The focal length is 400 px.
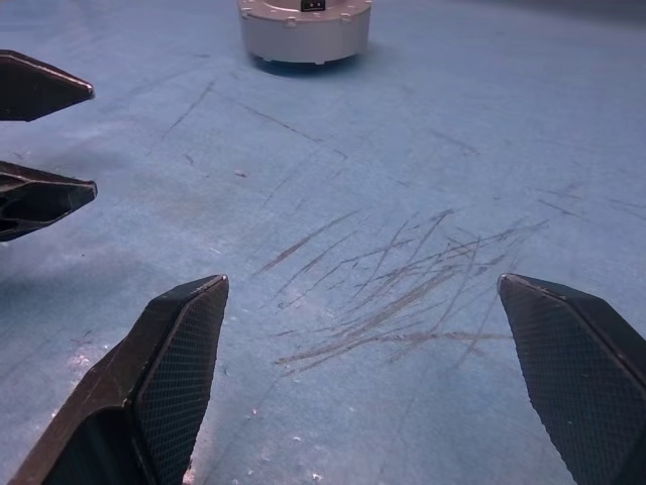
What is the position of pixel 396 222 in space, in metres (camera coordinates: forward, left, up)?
(0.184, -0.036, 0.010)

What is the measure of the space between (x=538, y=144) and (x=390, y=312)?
0.16 metres

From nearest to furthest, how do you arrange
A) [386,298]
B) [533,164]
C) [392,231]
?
[386,298] → [392,231] → [533,164]

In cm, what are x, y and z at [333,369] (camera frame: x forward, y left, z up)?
(13.5, -0.5, -4.2)

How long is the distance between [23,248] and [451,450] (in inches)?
7.18

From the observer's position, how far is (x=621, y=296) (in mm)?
157

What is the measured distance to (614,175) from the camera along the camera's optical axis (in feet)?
0.70

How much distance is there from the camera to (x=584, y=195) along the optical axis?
20.2 centimetres

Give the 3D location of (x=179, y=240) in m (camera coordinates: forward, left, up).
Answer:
(0.175, 0.060, 0.001)

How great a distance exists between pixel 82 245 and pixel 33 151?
87mm

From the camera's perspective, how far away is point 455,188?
0.20 meters

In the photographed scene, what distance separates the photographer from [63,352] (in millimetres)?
137

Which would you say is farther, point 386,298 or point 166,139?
point 166,139

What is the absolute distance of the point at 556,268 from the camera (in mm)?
167

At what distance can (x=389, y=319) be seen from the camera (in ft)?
0.48

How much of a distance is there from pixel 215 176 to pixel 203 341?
0.452ft

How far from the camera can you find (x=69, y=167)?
0.21 meters

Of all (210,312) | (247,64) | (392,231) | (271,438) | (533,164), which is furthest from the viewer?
(247,64)

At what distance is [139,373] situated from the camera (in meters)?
0.06

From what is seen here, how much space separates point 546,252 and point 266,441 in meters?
0.14

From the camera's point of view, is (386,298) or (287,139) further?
(287,139)

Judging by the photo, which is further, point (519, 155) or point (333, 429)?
point (519, 155)

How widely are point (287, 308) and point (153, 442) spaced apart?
89mm
